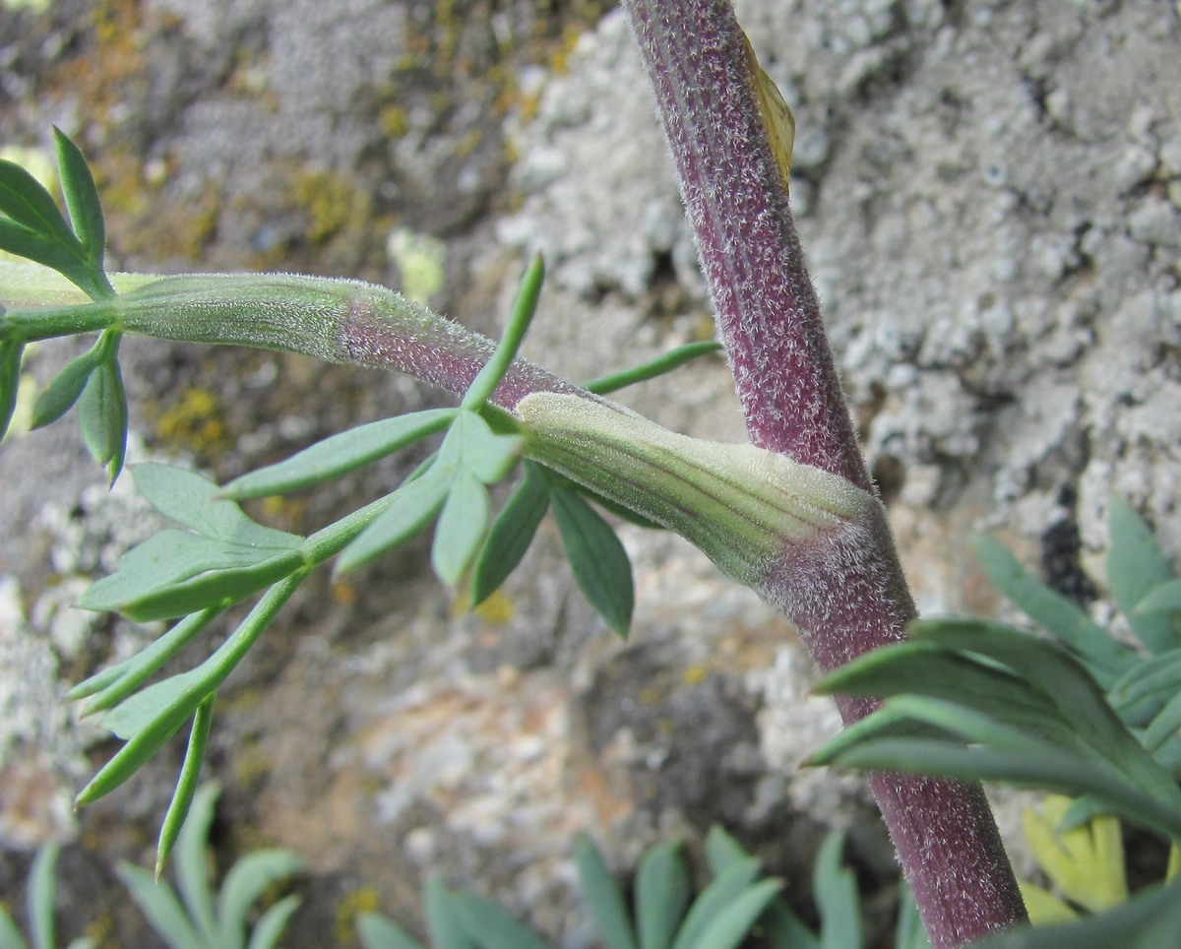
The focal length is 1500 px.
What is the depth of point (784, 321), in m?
0.093
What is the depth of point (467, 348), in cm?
9.3
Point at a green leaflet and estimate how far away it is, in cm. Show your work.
Location: (341, 454)
Opposite edges: (224, 496), (454, 411)
Apparent span = sqrt((454 - 224)^2 + (496 - 411)^2) = 245 px
Physical span: about 1.3 cm
Distance = focal length * physical span / apparent span = 1500 * 1.3 / 245 = 8.0 cm
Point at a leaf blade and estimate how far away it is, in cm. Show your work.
Location: (595, 559)
Opposite edges: (562, 488), (626, 635)
Apparent span = sqrt((626 - 562)^2 + (635 - 488)^2) = 160 px
Physical span: about 1.2 cm
Distance = focal length * physical span / apparent span = 1500 * 1.2 / 160 = 11.2 cm
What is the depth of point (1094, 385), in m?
0.131
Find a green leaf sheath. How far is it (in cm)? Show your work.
Location: (691, 482)
Opposite edges: (518, 411), (839, 529)
Apparent span = sqrt((839 - 518)^2 + (529 - 411)^2) = 342 px
Physical span: about 2.0 cm
Distance = focal length * physical span / apparent span = 1500 * 2.0 / 342 = 8.8 cm
